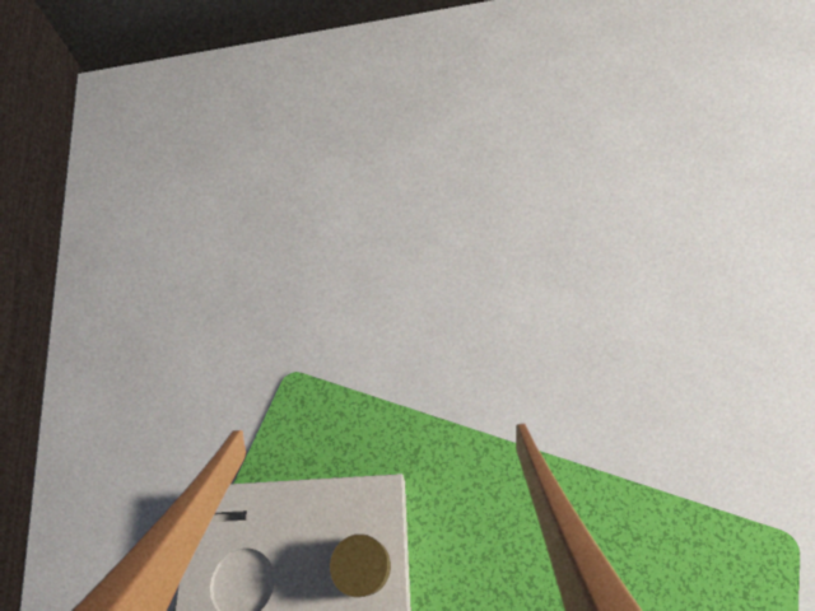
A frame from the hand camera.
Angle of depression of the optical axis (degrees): 63
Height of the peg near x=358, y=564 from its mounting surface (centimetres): 2.4
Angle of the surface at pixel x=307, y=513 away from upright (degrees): 90
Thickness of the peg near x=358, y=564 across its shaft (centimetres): 2.9
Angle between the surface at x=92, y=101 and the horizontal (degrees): 0
